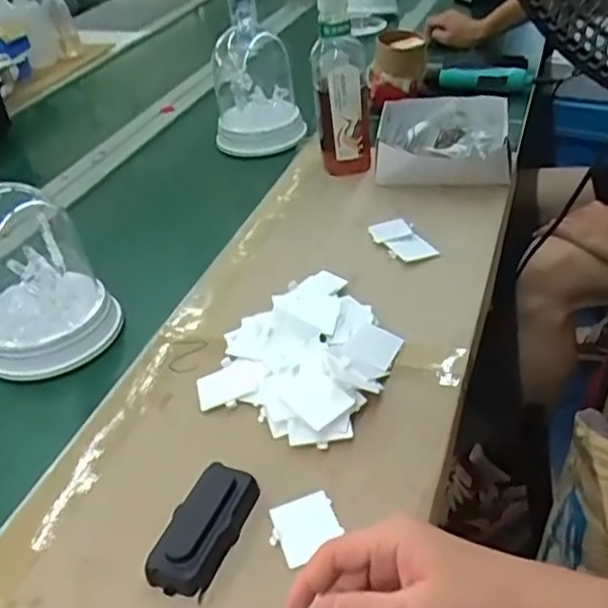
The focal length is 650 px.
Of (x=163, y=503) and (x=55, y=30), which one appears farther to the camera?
(x=55, y=30)

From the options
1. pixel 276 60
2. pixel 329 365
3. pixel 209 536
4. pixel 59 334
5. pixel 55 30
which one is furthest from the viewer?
pixel 55 30

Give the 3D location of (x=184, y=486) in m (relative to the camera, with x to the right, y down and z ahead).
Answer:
(-0.104, 0.159, 0.564)

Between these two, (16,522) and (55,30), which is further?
(55,30)

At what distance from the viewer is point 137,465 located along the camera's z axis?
0.582 meters

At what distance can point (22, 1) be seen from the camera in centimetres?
159.7

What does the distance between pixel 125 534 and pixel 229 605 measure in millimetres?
114

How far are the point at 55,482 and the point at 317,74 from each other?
2.173ft

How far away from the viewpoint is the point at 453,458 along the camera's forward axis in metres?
1.130

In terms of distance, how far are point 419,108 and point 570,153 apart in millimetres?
721

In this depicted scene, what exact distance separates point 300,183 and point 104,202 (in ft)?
1.305

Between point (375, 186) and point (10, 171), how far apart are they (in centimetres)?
84.0

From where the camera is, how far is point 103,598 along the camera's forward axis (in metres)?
0.483

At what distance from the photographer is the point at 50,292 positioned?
2.276ft

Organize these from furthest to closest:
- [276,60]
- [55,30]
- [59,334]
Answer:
[55,30], [276,60], [59,334]

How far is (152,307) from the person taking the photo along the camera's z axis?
1.239 m

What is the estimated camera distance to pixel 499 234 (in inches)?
36.94

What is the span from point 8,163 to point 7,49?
340mm

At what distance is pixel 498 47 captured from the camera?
133.8 centimetres

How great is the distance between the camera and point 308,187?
976mm

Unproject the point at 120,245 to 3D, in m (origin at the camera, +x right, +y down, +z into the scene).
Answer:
(-0.335, -0.107, 1.204)

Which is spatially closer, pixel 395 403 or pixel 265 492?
pixel 265 492

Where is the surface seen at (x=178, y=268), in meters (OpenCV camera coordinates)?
(-0.236, -0.066, 1.234)
